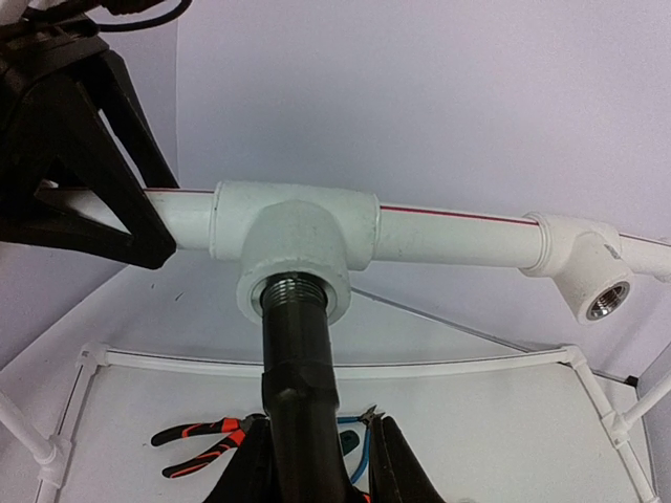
In the comparison between the tee at x=294, y=246 and the top rail at x=451, y=233, the closer to the camera is the tee.
From the lens, the surface at x=583, y=188 is about 472 mm away.
The direct distance between the faucet at x=299, y=356 and the open socket at x=606, y=301 works out to 152 mm.
